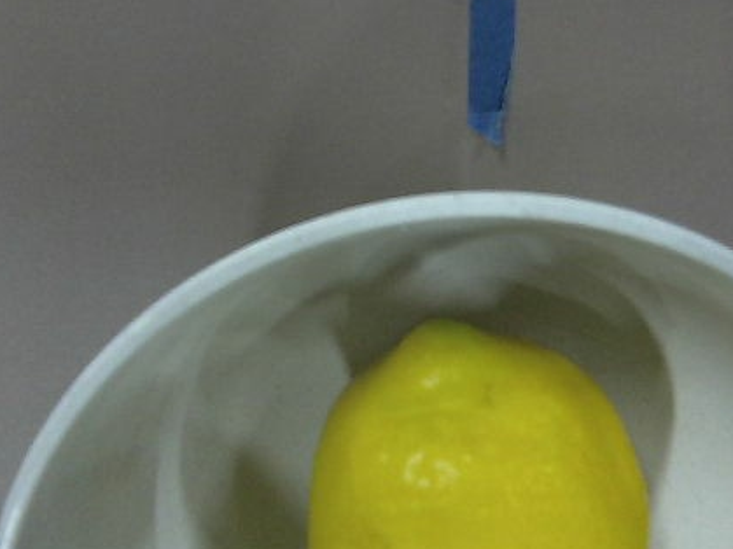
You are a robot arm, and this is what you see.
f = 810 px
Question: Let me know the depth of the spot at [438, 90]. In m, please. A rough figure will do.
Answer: ~0.18 metres

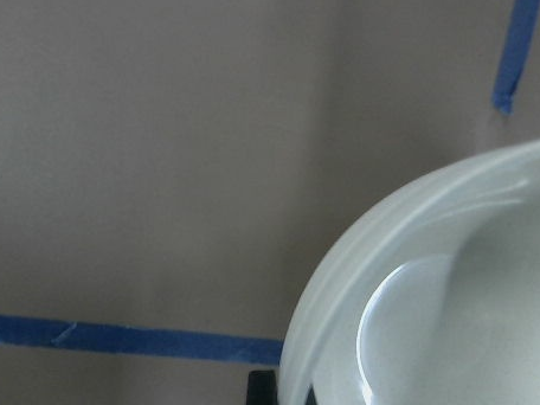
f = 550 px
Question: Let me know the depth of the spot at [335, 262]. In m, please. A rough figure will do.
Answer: ~0.17 metres

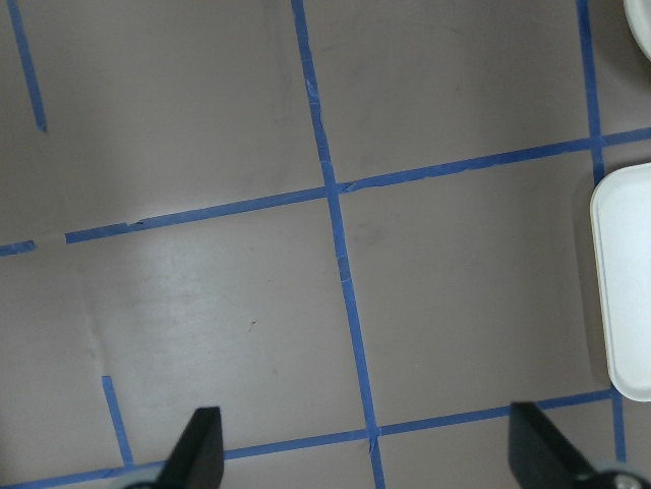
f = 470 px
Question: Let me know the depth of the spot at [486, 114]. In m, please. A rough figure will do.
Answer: ~0.41 metres

